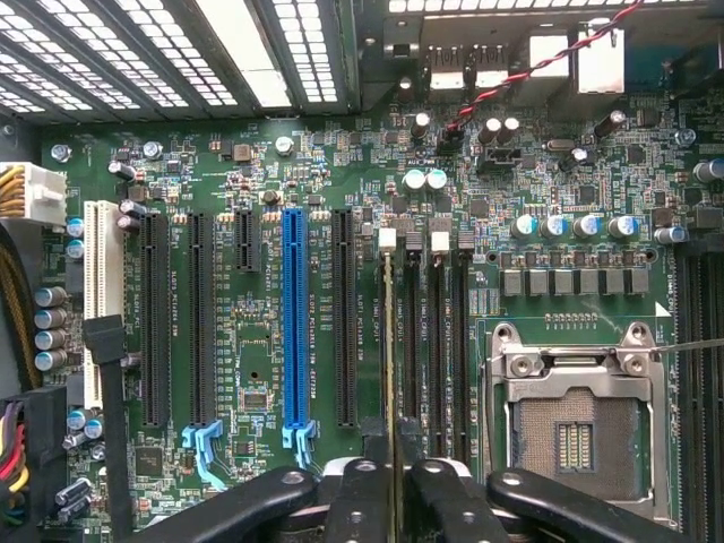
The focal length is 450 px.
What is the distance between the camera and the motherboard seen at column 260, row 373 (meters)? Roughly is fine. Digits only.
0.19

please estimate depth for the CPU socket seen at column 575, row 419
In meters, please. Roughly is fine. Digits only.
0.18

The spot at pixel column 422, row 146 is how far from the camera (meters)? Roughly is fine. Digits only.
0.19

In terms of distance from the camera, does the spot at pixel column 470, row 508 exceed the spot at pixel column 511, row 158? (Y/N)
N.

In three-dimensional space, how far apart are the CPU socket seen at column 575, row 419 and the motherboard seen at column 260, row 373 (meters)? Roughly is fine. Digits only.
0.13

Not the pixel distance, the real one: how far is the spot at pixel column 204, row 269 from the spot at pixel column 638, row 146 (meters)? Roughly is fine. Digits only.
0.19

